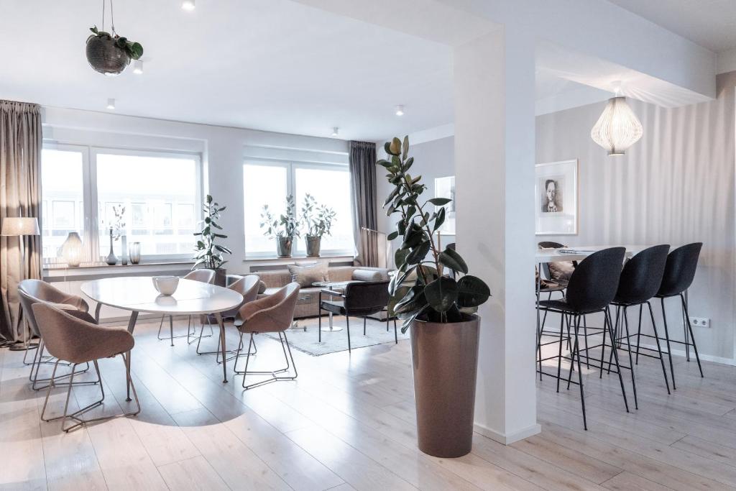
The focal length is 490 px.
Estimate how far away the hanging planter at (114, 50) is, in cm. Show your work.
Endpoints: (86, 41), (140, 60)
Real size ≈ 30.2 cm
Size in the image = √((140 − 86)² + (60 − 41)²) = 57 px
Depth = focal length × real size ÷ size in the image = 490 × 30.2 ÷ 57 = 259.6 cm
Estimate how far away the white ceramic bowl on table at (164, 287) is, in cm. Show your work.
Endpoints: (151, 279), (179, 279)
Real size ≈ 21.2 cm
Size in the image = 179 − 151 = 28 px
Depth = focal length × real size ÷ size in the image = 490 × 21.2 ÷ 28 = 371.0 cm
